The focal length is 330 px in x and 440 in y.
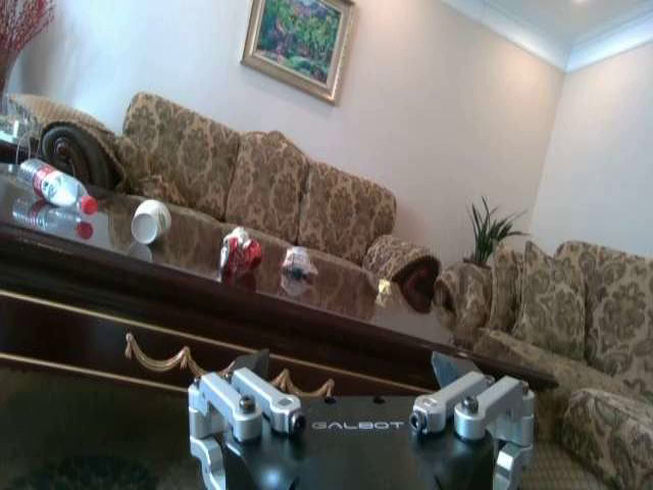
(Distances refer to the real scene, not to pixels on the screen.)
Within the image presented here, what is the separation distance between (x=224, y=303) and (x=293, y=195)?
1958 millimetres

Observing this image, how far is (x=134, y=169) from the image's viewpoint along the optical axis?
1.96 m

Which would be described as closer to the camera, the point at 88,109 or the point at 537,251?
the point at 537,251

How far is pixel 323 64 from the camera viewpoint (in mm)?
2919

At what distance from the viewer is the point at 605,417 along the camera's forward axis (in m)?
1.18

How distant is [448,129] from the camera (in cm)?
323.4

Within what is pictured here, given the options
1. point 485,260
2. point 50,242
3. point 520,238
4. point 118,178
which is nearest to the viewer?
point 50,242

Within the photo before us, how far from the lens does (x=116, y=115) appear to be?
260.1 cm

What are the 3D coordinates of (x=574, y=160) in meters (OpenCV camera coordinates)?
(2.358, -0.649, 3.201)

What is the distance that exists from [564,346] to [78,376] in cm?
209.9

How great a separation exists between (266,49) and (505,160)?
2.48 m

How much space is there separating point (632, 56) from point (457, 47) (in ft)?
4.76

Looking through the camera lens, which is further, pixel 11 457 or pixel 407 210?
pixel 407 210

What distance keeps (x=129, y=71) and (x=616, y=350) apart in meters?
3.50

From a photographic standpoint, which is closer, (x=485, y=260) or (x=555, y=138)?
(x=485, y=260)

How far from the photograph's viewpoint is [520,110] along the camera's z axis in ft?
11.12

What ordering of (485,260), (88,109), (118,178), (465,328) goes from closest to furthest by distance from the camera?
(465,328), (118,178), (88,109), (485,260)

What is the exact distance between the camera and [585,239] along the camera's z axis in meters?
2.93

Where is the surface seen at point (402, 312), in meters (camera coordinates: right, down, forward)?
(0.232, 0.153, 1.086)

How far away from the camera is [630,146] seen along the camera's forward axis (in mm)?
2749

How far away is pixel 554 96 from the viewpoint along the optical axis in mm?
3462

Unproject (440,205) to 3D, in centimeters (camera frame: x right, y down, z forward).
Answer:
(107.7, -33.1, 328.6)

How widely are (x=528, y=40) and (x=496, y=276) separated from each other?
2441 millimetres
